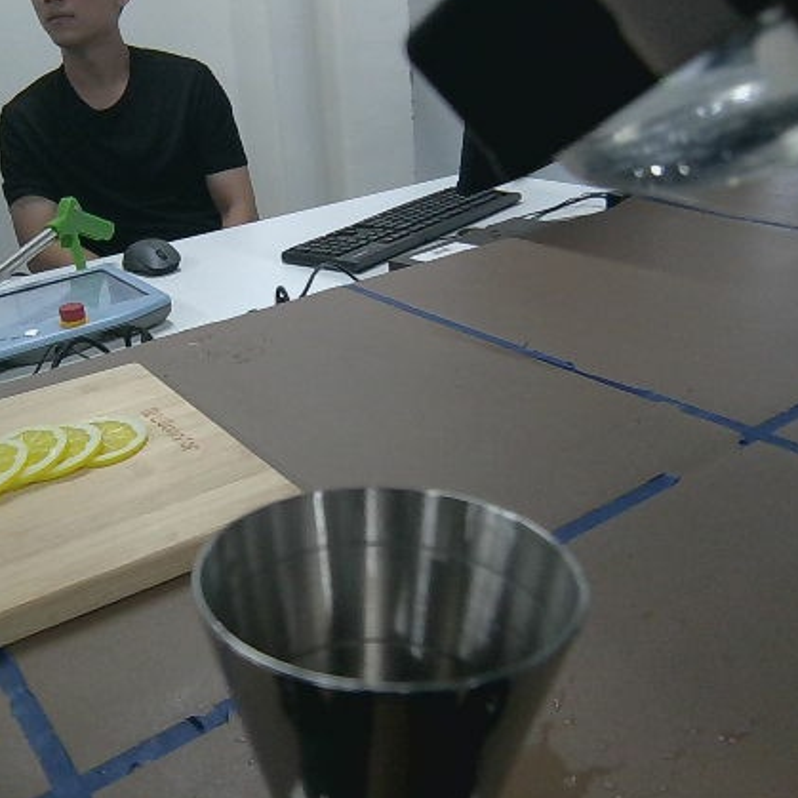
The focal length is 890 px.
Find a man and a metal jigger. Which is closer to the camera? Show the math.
Man: at (126, 130), depth: about 170.3 cm
Metal jigger: at (393, 627), depth: about 13.7 cm
Compare the depths: 13.7 < 170.3
Answer: metal jigger
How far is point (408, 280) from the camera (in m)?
0.809
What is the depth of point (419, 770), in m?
0.101
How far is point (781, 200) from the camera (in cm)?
94.6
